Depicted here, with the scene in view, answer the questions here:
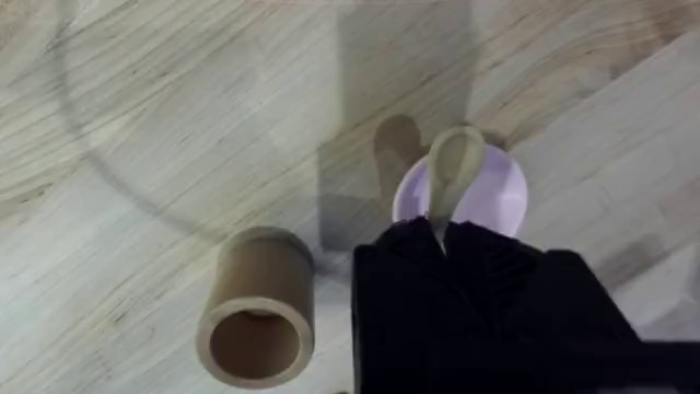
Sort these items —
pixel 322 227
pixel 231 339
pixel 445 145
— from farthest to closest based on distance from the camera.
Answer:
pixel 322 227 → pixel 231 339 → pixel 445 145

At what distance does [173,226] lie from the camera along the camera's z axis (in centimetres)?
22.9

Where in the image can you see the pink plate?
(494, 197)

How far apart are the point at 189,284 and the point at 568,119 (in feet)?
0.799

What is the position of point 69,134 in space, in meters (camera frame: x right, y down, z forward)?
(-0.143, -0.034, 0.205)

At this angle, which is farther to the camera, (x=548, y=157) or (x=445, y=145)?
(x=548, y=157)

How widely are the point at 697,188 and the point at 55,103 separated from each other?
37.4 centimetres

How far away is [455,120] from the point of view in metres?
0.221

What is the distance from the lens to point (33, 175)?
211 millimetres

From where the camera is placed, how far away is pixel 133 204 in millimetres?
222

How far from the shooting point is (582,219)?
253 millimetres

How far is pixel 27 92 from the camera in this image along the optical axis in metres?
0.196

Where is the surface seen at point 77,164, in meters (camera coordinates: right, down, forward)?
(-0.143, -0.019, 0.211)

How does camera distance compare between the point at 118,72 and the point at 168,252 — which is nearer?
the point at 118,72

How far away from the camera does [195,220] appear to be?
229mm

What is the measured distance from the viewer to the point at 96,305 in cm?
24.4

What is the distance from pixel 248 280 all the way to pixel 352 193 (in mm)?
76

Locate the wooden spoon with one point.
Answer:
(456, 167)

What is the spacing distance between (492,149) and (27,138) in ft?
0.799
